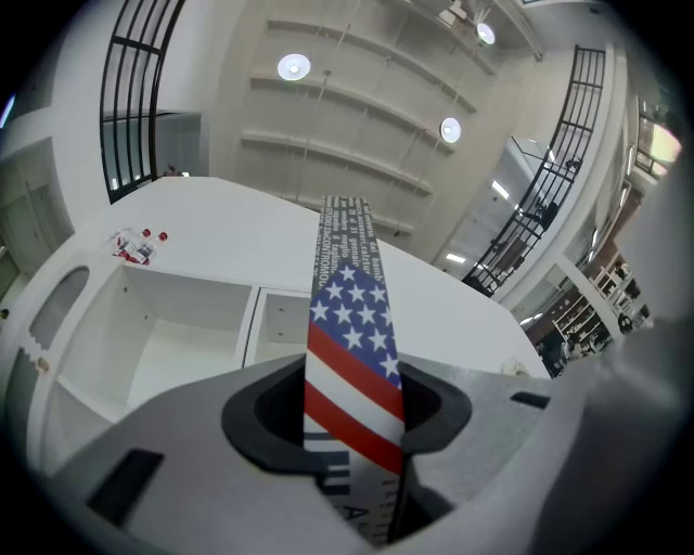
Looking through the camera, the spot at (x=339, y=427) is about 0.2 feet away.
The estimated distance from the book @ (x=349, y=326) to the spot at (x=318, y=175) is 16.6 feet.
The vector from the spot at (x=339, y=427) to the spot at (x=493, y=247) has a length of 15.5 feet.
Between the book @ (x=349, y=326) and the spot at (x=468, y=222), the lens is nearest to the book @ (x=349, y=326).
